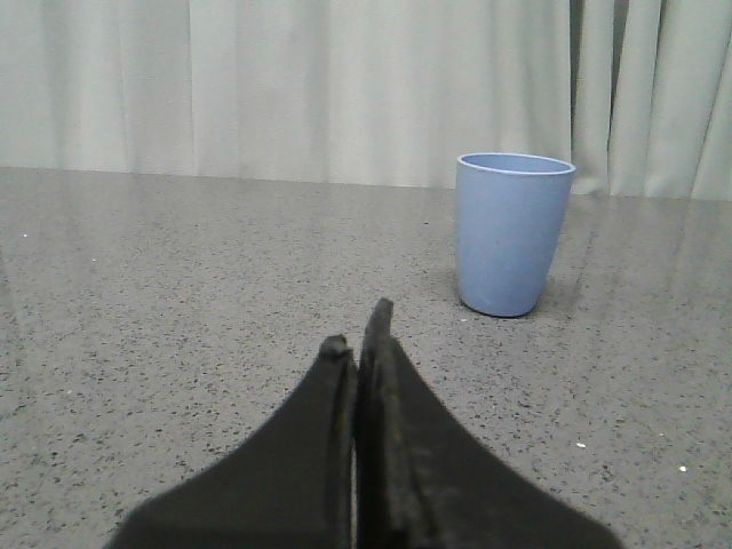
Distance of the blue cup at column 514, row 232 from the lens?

0.365 m

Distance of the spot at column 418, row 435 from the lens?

0.080 m

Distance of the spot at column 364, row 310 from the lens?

0.398 m

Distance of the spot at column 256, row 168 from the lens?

0.785 m

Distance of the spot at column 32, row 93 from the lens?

0.750 m

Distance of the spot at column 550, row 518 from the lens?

0.063 m

